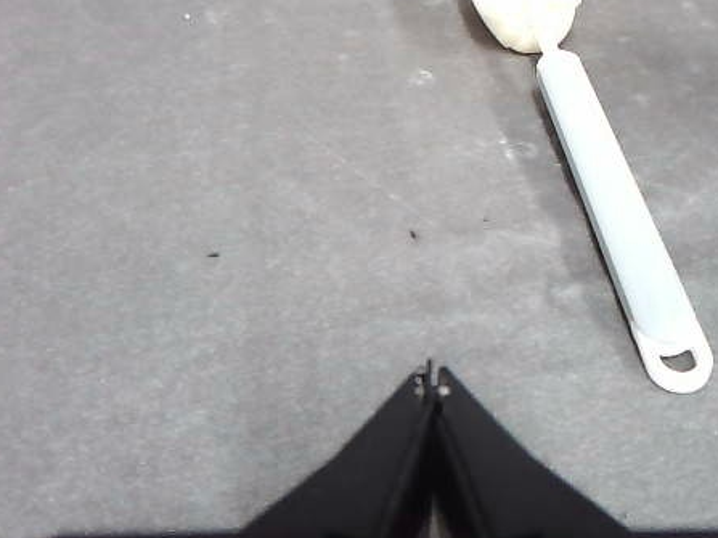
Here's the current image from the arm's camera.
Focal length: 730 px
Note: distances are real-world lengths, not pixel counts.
The vector from the spot at [344, 100] to the spot at [138, 379] has a length of 163 mm.
The range from the camera to the spot at [649, 145] is 293 mm.
The camera's distance to the spot at [57, 130] comes out to 337 mm.
Measured from the camera, the spot at [473, 432] is 103 mm away.
Looking through the camera, the spot at [344, 100] is about 336 mm away.
Seen from the camera, the spot at [138, 379] lies at a depth of 236 mm.
